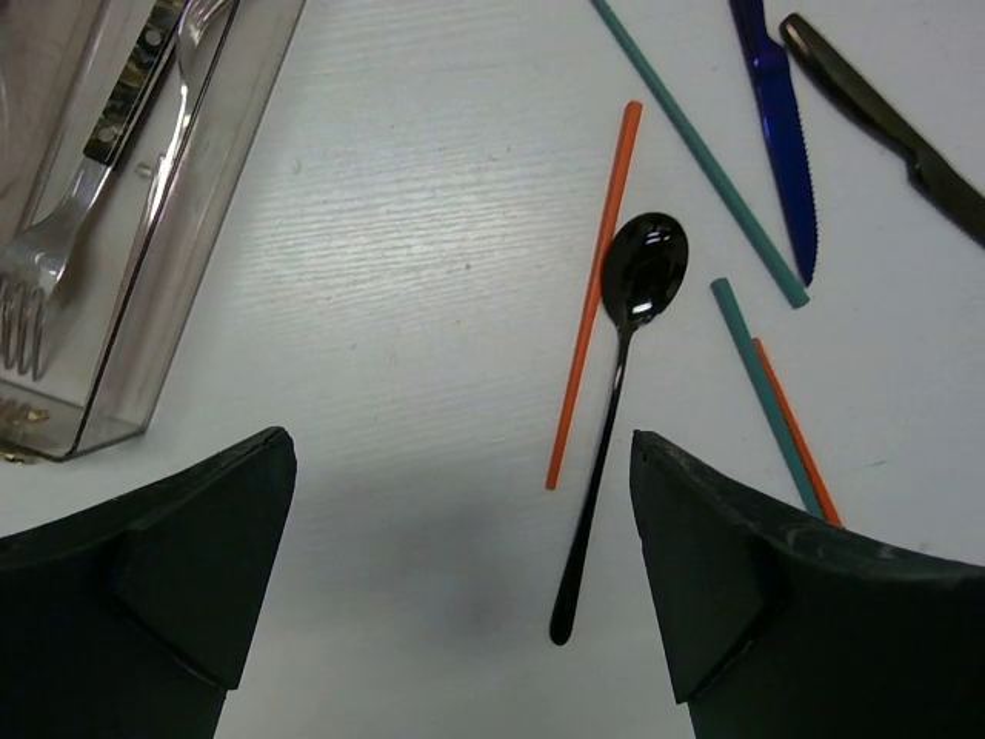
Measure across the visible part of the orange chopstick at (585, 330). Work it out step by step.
Actual span ≈ 18.8 cm
Opposite edges: (551, 488), (635, 101)
Span in pixels = sqrt((635 - 551)^2 + (488 - 101)^2) = 396 px
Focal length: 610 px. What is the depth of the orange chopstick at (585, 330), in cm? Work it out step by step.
Depth = focal length * actual span / span in pixels = 610 * 18.8 / 396 = 29.0 cm
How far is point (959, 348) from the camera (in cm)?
31.0
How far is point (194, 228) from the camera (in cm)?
26.9
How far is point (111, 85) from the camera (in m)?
0.261
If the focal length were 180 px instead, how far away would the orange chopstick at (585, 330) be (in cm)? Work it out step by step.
Depth = focal length * actual span / span in pixels = 180 * 18.8 / 396 = 8.5 cm
